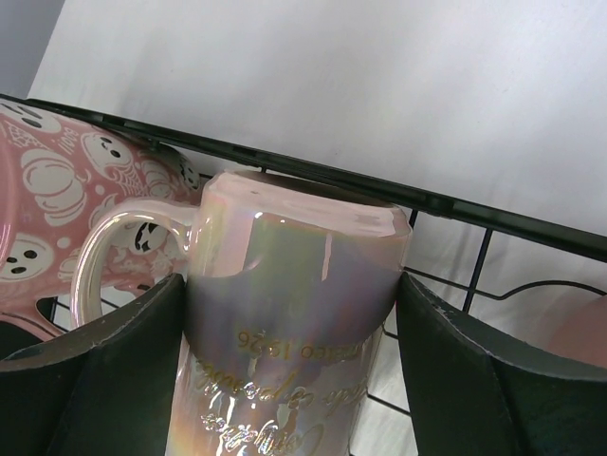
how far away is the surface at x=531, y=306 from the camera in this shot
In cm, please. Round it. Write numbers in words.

Seventeen centimetres

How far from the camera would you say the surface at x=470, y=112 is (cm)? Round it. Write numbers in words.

Twenty centimetres

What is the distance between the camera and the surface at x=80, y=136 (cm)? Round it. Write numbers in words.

Sixteen centimetres

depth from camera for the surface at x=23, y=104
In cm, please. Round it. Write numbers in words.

Fifteen centimetres

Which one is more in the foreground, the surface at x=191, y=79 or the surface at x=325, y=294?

The surface at x=325, y=294

